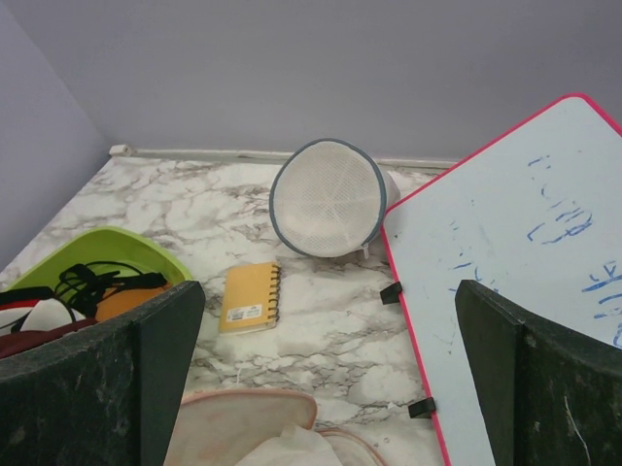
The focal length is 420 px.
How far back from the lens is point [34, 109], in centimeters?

~85.7 cm

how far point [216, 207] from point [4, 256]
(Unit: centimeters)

~42.1 cm

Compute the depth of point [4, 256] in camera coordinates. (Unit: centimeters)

~83.2 cm

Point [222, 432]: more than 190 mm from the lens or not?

yes

